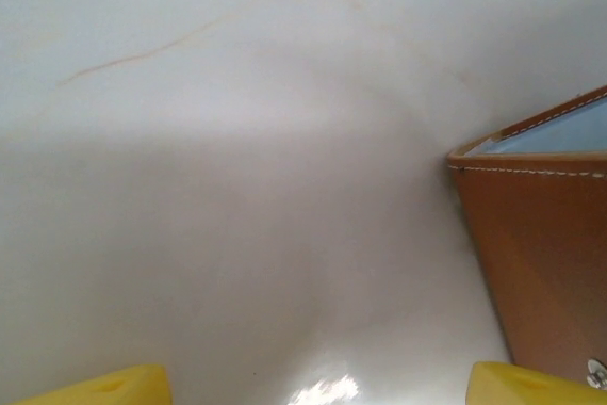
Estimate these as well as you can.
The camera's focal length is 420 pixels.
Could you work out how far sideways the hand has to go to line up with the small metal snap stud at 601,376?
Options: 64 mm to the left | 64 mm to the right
64 mm to the right
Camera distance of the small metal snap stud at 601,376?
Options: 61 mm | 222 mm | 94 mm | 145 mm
94 mm
